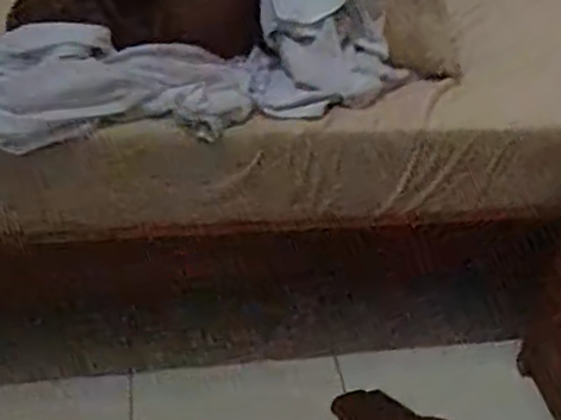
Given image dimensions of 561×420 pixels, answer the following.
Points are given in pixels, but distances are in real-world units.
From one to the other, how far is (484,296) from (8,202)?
0.87m

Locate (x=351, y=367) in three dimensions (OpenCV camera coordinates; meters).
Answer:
(0.143, 0.314, 1.519)

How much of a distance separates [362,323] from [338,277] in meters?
0.13

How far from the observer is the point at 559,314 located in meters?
1.43

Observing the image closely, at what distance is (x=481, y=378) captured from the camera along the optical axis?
1517 mm

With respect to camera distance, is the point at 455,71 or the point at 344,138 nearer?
the point at 344,138

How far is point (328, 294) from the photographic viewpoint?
1.43m

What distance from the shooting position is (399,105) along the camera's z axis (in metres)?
1.27

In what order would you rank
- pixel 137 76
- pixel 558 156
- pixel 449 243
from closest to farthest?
pixel 137 76
pixel 558 156
pixel 449 243

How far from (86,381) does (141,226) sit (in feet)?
1.06

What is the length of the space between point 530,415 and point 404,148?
636mm

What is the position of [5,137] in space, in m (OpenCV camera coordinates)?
(-0.384, -0.100, 1.120)

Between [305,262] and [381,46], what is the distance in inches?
15.59

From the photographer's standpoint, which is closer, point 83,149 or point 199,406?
point 83,149

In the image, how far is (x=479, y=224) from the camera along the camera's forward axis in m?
1.37

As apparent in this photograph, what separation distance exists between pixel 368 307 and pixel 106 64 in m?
0.67

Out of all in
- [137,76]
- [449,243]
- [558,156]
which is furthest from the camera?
[449,243]

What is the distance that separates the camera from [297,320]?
1.45m

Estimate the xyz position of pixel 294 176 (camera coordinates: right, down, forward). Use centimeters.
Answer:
(2.4, -5.5, 128.8)

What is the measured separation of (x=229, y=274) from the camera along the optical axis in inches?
53.58

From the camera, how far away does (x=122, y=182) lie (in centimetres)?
121.6

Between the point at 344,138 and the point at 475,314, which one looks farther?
the point at 475,314

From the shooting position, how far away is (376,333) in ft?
4.96
